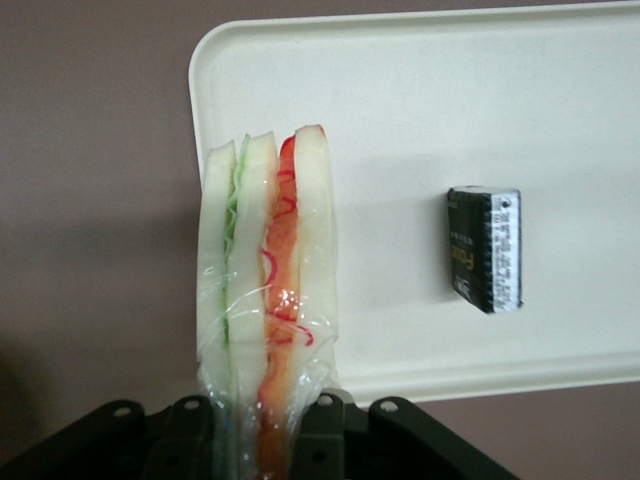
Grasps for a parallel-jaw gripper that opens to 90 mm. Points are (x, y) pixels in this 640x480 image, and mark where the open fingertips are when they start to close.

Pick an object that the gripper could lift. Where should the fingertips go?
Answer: [[430, 254], [526, 243]]

